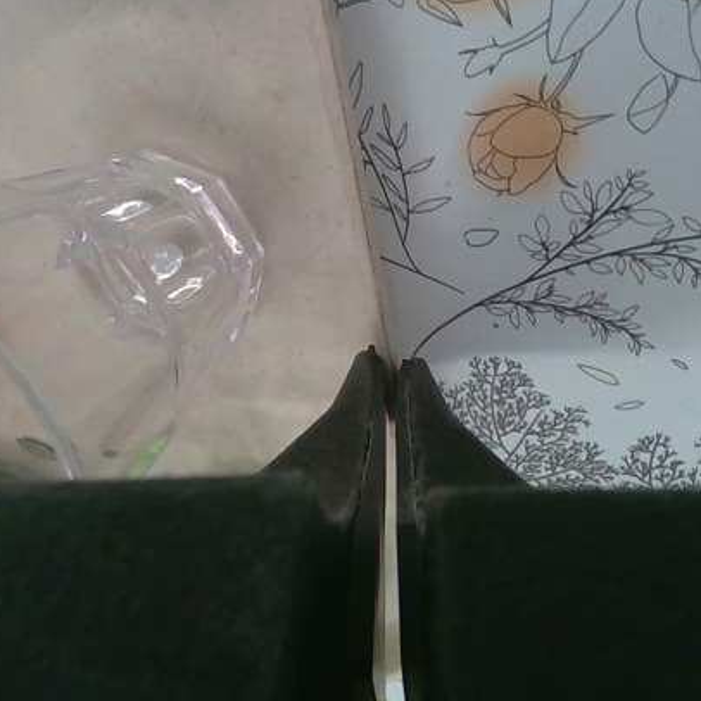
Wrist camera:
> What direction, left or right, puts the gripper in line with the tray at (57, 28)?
left
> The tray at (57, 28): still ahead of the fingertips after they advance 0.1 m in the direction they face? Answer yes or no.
no
